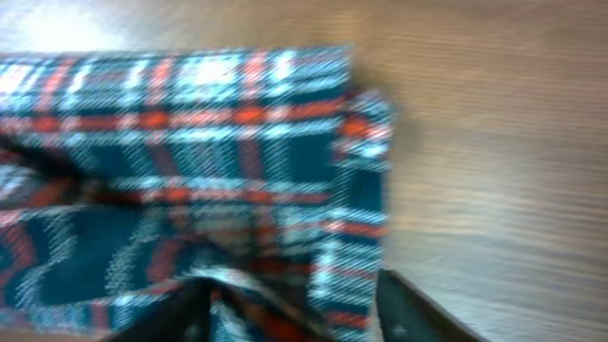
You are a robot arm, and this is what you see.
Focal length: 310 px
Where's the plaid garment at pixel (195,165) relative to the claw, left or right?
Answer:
Left, no doubt.
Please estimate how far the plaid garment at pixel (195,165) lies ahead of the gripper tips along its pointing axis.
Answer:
Something like 0.045 metres.
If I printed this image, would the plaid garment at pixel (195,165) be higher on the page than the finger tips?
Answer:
Yes.
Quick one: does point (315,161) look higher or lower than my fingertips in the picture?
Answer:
Point (315,161) is higher in the picture.
